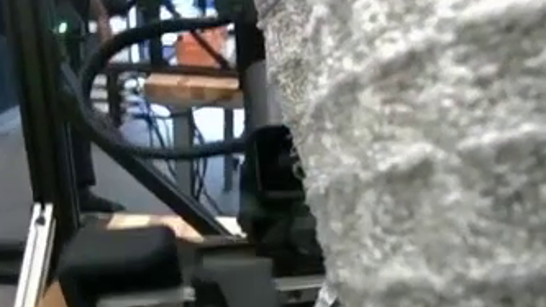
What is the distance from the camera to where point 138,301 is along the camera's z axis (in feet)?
0.686

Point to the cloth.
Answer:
[492,197]

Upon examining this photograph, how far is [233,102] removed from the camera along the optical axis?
166.7 cm

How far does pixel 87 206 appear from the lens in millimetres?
651

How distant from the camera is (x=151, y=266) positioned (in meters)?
0.205

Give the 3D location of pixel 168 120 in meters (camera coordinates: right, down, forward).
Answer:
(-0.309, -0.096, 1.706)

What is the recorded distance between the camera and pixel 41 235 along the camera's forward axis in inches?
24.11

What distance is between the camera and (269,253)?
217 millimetres

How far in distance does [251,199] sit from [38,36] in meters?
0.428

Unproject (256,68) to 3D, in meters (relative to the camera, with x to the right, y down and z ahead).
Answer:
(-0.006, -0.040, 0.258)

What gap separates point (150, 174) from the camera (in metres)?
0.615

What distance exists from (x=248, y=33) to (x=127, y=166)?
1.289 feet

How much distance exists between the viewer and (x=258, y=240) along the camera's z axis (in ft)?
0.721

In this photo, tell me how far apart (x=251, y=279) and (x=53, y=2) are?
18.62 inches
